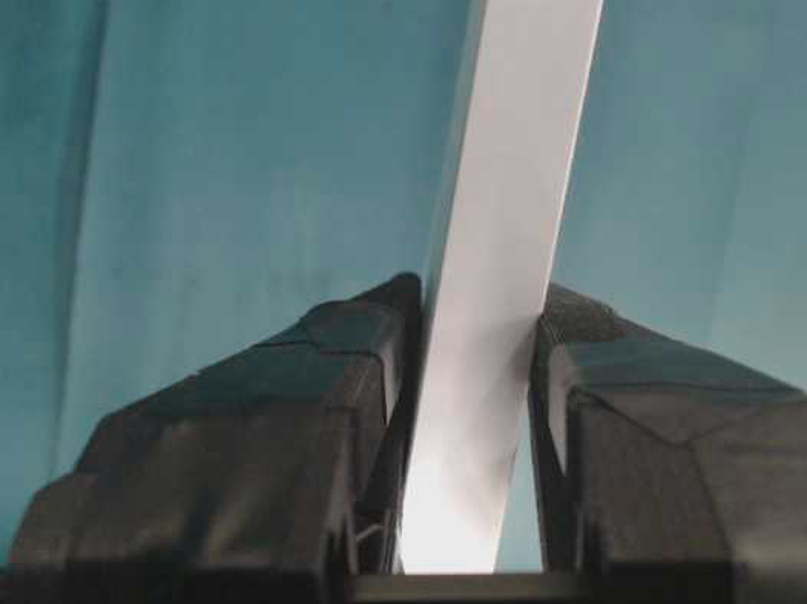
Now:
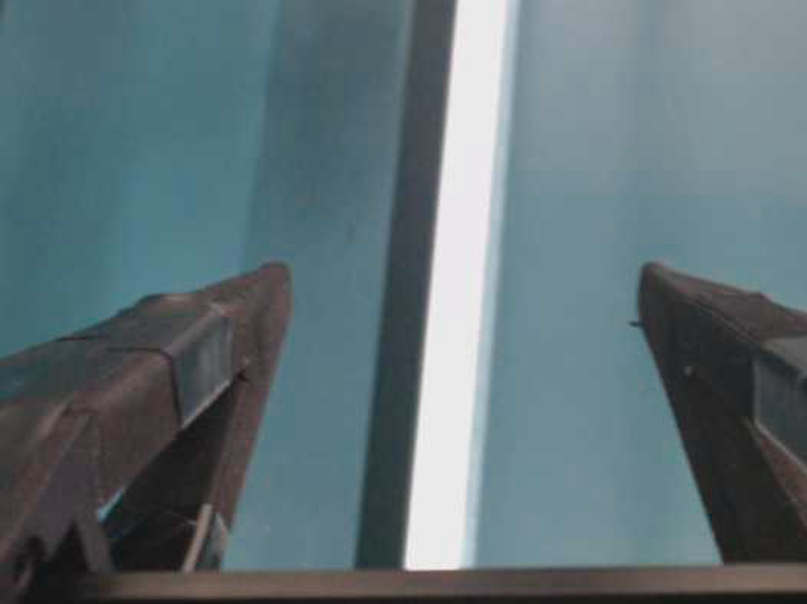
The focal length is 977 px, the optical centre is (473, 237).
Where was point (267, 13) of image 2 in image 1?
out of view
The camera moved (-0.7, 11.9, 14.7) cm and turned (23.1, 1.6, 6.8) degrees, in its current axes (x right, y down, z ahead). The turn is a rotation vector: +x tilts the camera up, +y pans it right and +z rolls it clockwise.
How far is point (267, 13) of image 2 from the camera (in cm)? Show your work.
In image 1: out of view, so can't triangulate
Depth by eye ≈ 37.3 cm
